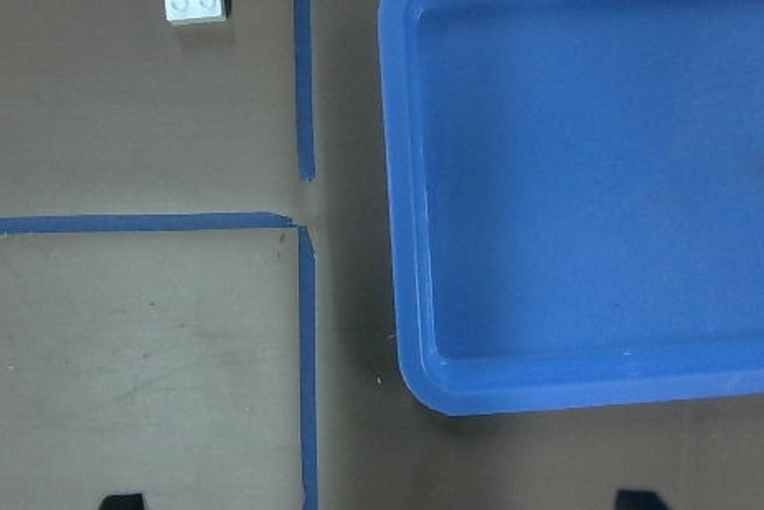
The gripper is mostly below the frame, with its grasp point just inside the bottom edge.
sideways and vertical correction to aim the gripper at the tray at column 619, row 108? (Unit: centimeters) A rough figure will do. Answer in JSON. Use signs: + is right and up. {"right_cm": 16, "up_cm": 9}
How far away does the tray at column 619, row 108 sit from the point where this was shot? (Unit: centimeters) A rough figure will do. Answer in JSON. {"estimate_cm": 46}
